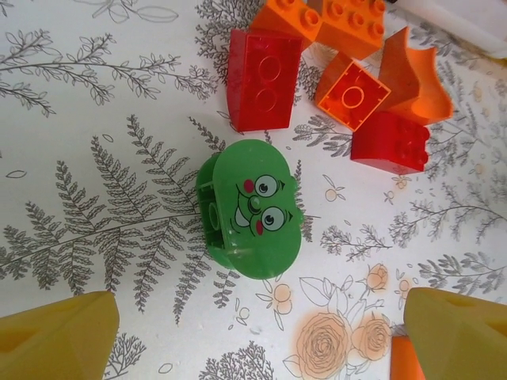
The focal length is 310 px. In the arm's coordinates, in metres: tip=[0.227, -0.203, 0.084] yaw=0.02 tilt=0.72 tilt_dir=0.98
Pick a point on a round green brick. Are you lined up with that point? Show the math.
Round green brick: pixel (249, 210)
Going straight down, the gripper lands at: (199, 274)
Error right in the image ≈ 0.014 m
Error up in the image ≈ 0.030 m
Image right, in the arm's axes = (cos(yaw), sin(yaw)) = (cos(0.02), sin(0.02)) = (1.000, 0.020)
Image up, in the arm's axes = (-sin(yaw), cos(yaw)) = (-0.020, 1.000)
Move = error right × image right + error up × image up = 0.014 × (1.000, 0.020) + 0.030 × (-0.020, 1.000) = (0.013, 0.030) m
New position = tip + move = (0.227, -0.203) + (0.013, 0.030) = (0.240, -0.173) m
Length of the move = √(0.013² + 0.030²) = 0.033 m
Lined up (within 0.02 m)? 0.033 ≥ 0.02, so no
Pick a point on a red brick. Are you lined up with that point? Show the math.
Red brick: pixel (261, 79)
Going straight down, the gripper lands at: (199, 274)
Error right in the image ≈ 0.025 m
Error up in the image ≈ 0.097 m
Image right, in the arm's axes = (cos(yaw), sin(yaw)) = (cos(0.02), sin(0.02)) = (1.000, 0.020)
Image up, in the arm's axes = (-sin(yaw), cos(yaw)) = (-0.020, 1.000)
Move = error right × image right + error up × image up = 0.025 × (1.000, 0.020) + 0.097 × (-0.020, 1.000) = (0.023, 0.098) m
New position = tip + move = (0.227, -0.203) + (0.023, 0.098) = (0.250, -0.105) m
Length of the move = √(0.023² + 0.098²) = 0.101 m
Lined up (within 0.02 m)? 0.101 ≥ 0.02, so no
